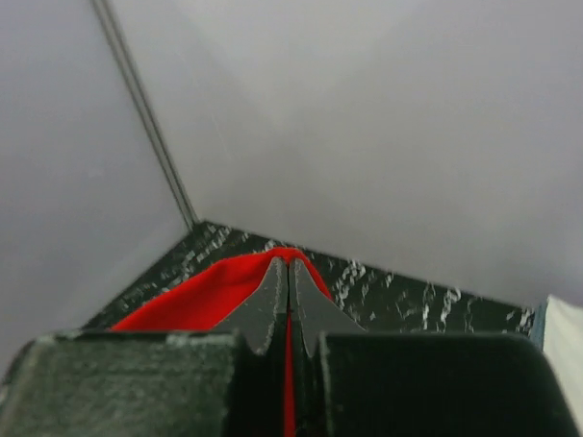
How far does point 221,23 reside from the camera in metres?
0.685

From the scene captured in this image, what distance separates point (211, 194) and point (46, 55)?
1.566ft

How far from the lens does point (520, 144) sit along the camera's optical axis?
54.2cm

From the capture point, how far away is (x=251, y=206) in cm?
97.9

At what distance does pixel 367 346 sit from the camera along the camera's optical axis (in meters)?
0.034

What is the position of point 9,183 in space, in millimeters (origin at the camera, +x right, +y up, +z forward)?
(-555, 68, 733)

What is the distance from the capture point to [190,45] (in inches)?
29.74

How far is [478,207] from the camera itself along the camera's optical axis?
64.1 cm

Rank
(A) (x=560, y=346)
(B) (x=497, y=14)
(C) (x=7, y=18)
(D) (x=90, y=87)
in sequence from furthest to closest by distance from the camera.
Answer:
(D) (x=90, y=87)
(C) (x=7, y=18)
(A) (x=560, y=346)
(B) (x=497, y=14)

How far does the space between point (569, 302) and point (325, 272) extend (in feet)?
1.541

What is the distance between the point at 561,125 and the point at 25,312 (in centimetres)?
104.0

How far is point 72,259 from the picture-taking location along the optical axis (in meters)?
0.869

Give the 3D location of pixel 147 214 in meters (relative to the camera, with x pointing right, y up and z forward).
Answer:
(-0.389, 0.010, 1.017)

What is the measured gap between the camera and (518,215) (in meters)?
0.611

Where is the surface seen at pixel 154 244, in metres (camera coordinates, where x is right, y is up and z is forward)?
(-0.386, -0.073, 1.060)

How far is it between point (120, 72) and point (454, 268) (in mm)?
859

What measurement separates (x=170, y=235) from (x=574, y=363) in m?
0.957

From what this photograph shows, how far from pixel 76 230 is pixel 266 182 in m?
0.453

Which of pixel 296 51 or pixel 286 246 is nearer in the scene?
pixel 296 51

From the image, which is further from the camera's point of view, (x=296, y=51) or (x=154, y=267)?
(x=154, y=267)

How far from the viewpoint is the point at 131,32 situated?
817 mm

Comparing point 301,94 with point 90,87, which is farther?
point 90,87

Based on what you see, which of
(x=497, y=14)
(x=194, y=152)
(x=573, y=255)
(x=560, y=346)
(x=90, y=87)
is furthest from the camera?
(x=194, y=152)
